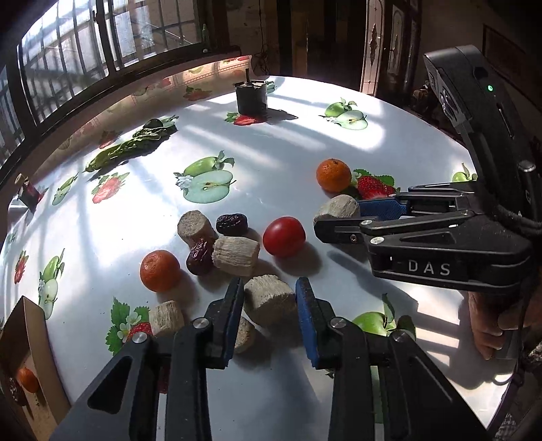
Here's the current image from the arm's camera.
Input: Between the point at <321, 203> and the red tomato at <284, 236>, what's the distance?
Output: 6.7cm
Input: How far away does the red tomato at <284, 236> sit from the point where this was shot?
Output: 14.3cm
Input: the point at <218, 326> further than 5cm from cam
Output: yes
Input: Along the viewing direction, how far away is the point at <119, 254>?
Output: 16.4cm
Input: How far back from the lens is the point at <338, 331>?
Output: 7.1cm
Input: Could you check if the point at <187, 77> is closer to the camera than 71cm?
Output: yes
